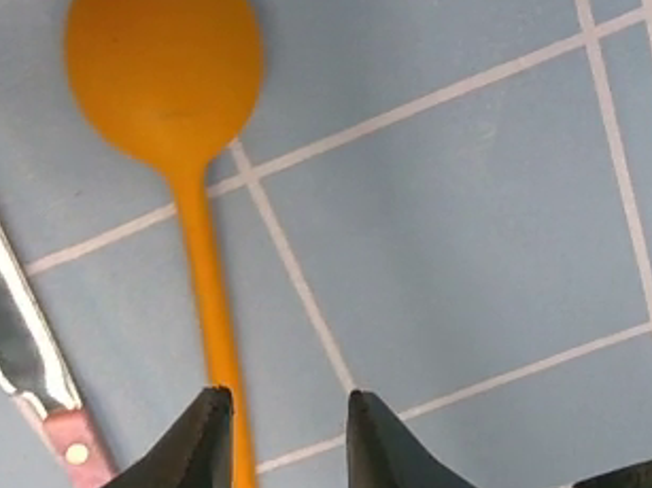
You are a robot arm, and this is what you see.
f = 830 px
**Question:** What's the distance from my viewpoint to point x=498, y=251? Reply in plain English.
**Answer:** Point x=498, y=251 appears at a camera distance of 8.4 in.

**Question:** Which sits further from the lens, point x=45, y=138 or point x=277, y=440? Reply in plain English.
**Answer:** When point x=277, y=440 and point x=45, y=138 are compared by camera distance, the farther is point x=277, y=440.

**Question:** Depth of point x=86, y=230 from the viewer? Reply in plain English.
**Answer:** The distance between the lens and point x=86, y=230 is 7.8 in.

